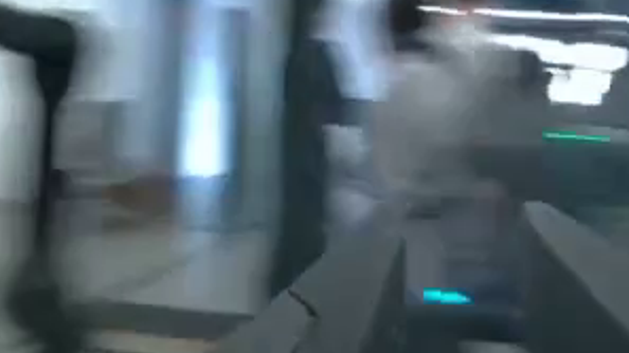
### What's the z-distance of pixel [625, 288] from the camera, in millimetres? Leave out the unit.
73

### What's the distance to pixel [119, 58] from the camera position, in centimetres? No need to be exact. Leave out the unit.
474

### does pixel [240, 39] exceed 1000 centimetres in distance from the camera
No.

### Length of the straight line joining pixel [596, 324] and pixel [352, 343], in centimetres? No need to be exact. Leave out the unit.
3

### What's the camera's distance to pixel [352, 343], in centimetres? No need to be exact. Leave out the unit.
6

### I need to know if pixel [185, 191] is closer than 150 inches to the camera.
No.

